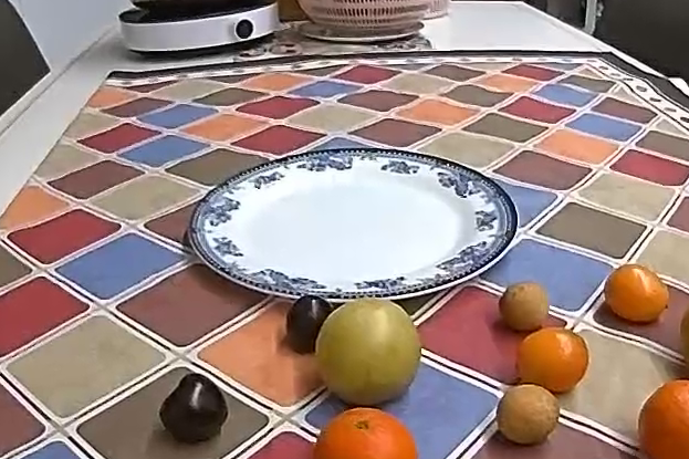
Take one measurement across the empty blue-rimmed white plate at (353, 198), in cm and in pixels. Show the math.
Real span ~ 21.9 cm
Edge pixels: (186, 234), (518, 215)
Span in the image = sqrt((518 - 186)**2 + (234 - 215)**2) = 333 px
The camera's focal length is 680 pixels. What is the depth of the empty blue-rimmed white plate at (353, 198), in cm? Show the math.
Depth = focal length * real span / span in the image = 680 * 21.9 / 333 = 44.7 cm
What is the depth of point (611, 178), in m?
0.512
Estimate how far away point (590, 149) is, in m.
0.563
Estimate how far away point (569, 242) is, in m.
0.425
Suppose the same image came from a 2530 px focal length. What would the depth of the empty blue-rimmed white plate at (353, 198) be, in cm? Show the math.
Depth = focal length * real span / span in the image = 2530 * 21.9 / 333 = 166.4 cm
